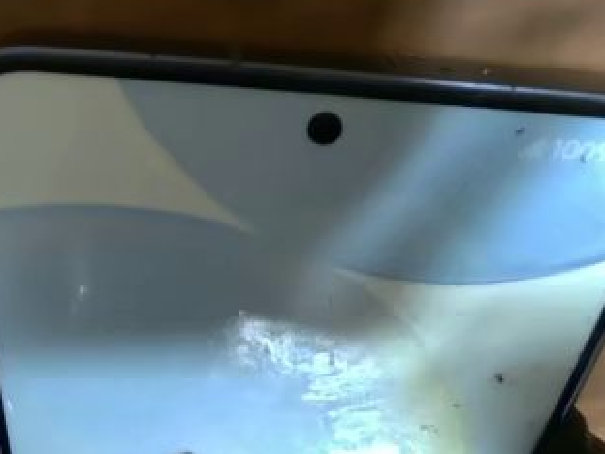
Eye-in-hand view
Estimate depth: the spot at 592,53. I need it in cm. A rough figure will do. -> It's roughly 7 centimetres from the lens.
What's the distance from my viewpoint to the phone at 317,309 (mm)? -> Looks like 70 millimetres.
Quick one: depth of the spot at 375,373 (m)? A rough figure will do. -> 0.08 metres or so.
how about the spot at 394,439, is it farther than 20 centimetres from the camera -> No.
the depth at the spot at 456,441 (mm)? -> The spot at 456,441 sits about 82 millimetres away.
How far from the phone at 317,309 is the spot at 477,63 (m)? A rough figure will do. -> Close to 0.03 metres.
